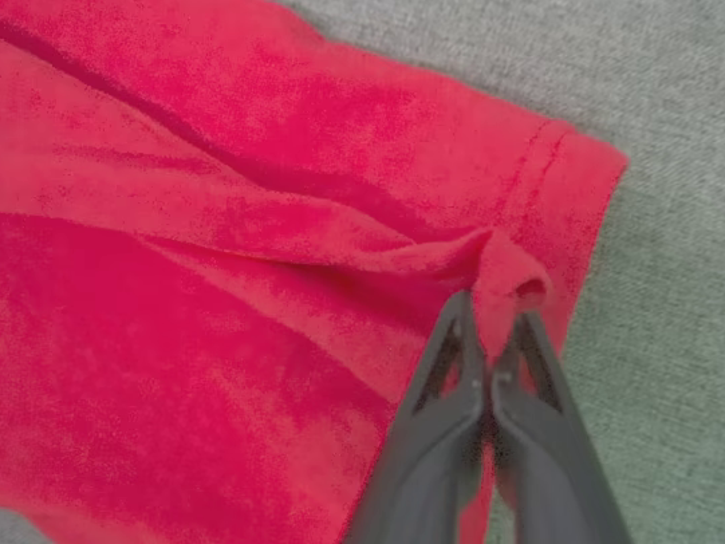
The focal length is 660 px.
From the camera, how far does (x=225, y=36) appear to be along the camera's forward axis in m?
0.152

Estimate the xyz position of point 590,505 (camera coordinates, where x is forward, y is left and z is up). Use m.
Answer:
(0.063, -0.022, -0.023)

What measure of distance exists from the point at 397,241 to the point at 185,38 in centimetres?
6.9

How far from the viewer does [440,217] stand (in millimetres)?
137

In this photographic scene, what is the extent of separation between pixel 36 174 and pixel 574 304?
4.69 inches

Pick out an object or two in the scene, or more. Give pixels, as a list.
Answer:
- puckered red hem (509, 264)

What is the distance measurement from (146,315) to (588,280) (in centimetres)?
9.7

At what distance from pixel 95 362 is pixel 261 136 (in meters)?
0.062

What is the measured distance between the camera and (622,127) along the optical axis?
0.438ft

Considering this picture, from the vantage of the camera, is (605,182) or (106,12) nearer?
(605,182)

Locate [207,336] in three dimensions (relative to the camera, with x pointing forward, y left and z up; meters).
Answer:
(0.151, 0.033, -0.014)

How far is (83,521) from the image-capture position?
155mm

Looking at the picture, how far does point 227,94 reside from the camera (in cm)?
15.2

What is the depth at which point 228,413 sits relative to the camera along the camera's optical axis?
14.8cm

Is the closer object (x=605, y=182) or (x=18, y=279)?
(x=605, y=182)

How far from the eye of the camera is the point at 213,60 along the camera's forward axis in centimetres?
15.3

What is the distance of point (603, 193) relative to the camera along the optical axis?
0.419 ft
